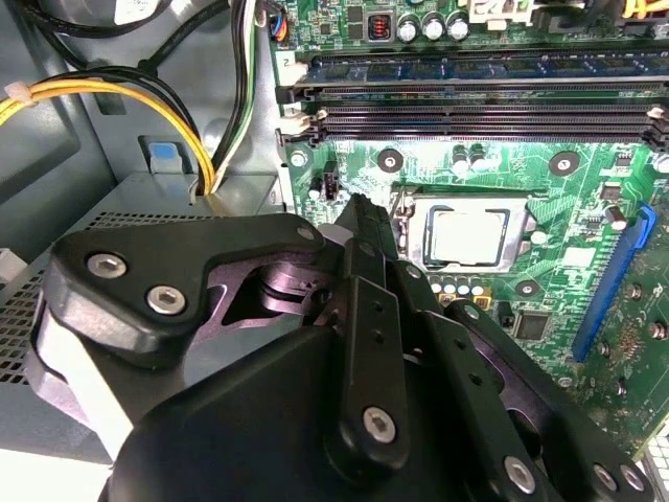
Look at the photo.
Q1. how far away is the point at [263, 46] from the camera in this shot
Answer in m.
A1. 0.174 m

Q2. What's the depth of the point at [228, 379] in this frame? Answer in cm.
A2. 6.7 cm

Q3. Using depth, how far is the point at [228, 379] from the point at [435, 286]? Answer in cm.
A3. 17.4 cm

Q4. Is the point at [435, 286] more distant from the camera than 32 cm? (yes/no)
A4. No

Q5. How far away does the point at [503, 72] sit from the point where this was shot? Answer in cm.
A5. 13.7 cm

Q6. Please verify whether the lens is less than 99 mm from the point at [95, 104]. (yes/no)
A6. No

